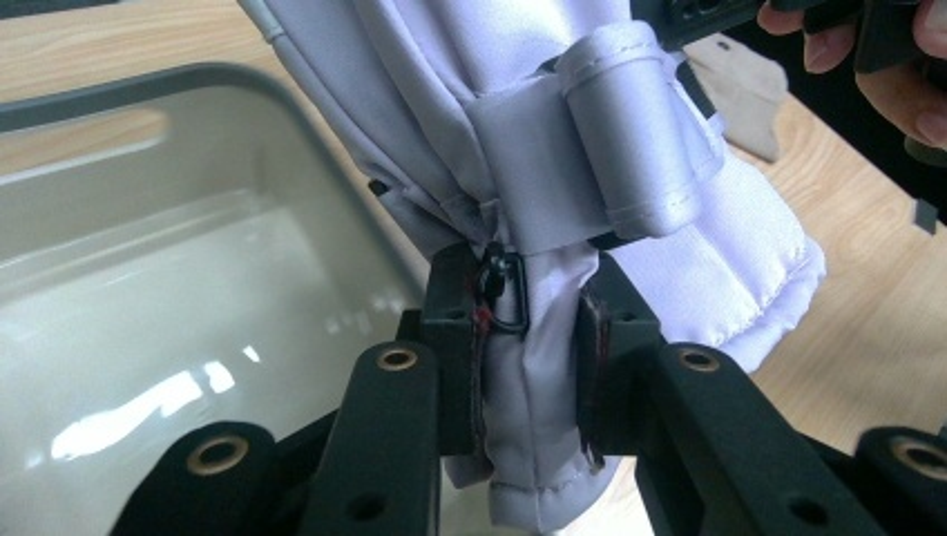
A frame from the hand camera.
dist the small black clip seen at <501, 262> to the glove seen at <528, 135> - 2 centimetres
